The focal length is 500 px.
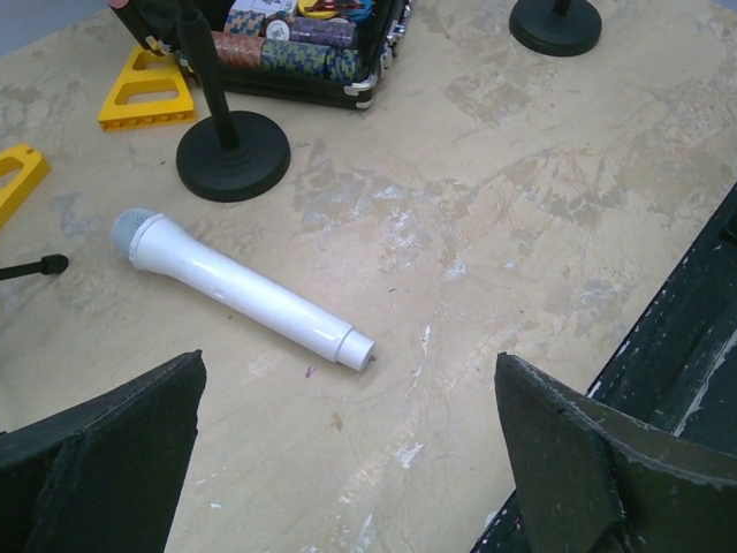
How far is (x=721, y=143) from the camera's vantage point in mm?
505

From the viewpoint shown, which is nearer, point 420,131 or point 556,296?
point 556,296

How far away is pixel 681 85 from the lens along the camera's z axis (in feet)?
1.810

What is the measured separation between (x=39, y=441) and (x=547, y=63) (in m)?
0.616

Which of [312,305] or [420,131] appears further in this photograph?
[420,131]

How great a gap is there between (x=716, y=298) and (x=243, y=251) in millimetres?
405

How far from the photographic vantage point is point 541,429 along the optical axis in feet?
0.351

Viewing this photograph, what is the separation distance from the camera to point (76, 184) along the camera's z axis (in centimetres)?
47.5

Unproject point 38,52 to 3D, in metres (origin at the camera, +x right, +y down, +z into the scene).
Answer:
(-0.384, -0.261, 0.578)

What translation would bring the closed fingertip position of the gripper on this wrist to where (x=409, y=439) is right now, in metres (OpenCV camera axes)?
(0.035, 0.092, 0.206)

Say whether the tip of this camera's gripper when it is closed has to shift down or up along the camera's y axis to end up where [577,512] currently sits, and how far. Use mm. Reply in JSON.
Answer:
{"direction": "down", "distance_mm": 17}

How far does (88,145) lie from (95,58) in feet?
0.467

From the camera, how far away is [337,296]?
1.356ft

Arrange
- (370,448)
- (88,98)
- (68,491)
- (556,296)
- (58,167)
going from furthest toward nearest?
(88,98), (58,167), (556,296), (370,448), (68,491)

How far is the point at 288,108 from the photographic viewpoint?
529 millimetres

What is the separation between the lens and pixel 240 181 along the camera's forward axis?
1.504 ft

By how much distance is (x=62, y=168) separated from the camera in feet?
1.592

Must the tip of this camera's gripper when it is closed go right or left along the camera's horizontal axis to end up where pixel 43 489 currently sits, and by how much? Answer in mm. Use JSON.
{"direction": "left", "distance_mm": 44}

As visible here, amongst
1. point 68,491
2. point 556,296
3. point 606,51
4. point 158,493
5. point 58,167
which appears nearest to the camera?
point 68,491

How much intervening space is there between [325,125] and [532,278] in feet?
0.860

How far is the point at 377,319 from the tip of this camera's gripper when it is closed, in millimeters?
255

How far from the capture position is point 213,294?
15.23 inches

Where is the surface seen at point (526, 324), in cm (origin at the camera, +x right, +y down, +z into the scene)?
(12.9, 3.9, 40.0)

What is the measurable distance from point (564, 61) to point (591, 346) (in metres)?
0.359

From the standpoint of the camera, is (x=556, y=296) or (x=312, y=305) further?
(x=556, y=296)

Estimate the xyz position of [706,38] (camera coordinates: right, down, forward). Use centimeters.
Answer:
(41.6, -29.2, 59.7)

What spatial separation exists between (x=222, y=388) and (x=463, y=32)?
49.6 cm
